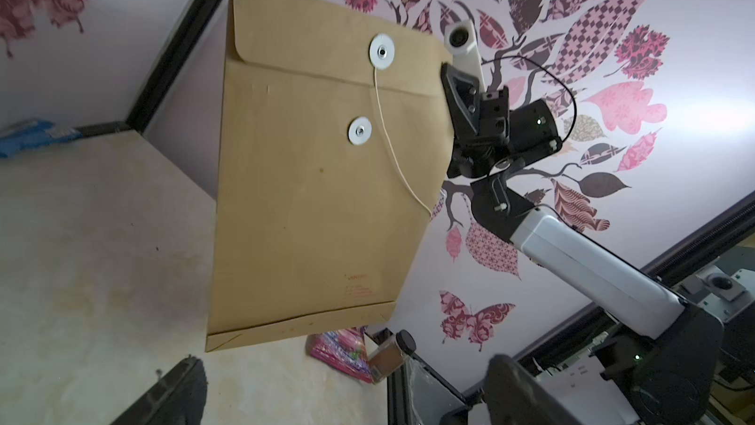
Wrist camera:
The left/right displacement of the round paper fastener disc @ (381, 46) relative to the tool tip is 32 mm to the right.
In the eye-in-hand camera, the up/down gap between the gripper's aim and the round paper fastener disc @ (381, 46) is 75 mm up.
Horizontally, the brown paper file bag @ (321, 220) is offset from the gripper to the left.
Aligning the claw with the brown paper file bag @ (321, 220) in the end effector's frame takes 18 mm to the left and 61 mm down.
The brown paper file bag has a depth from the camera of 289 mm.
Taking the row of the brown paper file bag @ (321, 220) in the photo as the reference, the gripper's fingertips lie below it.
